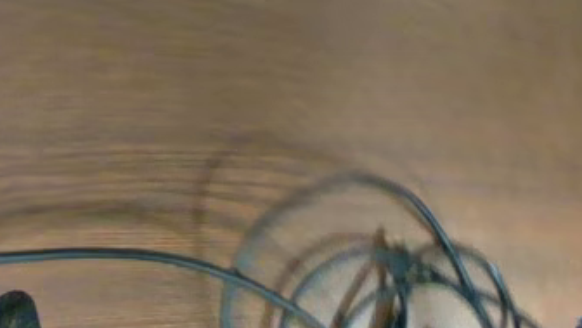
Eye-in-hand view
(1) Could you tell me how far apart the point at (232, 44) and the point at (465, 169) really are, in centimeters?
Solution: around 20.9 cm
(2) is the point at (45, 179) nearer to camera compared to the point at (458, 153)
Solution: yes
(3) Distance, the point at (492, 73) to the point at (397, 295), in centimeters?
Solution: around 21.0 cm
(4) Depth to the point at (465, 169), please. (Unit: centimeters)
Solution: around 44.5 cm
